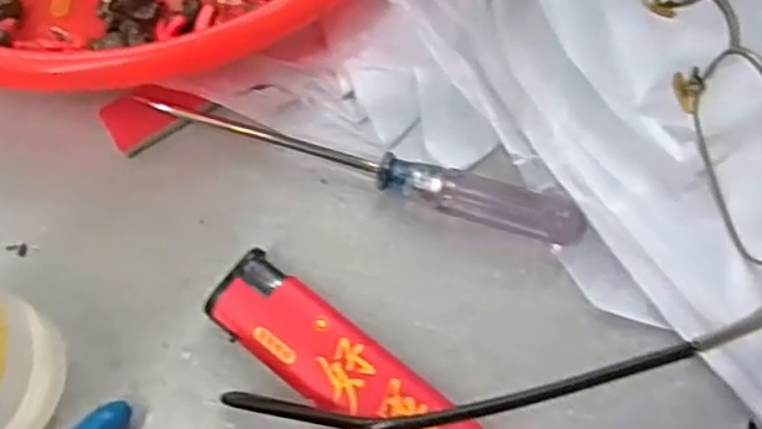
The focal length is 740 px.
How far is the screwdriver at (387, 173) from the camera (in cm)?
19.1
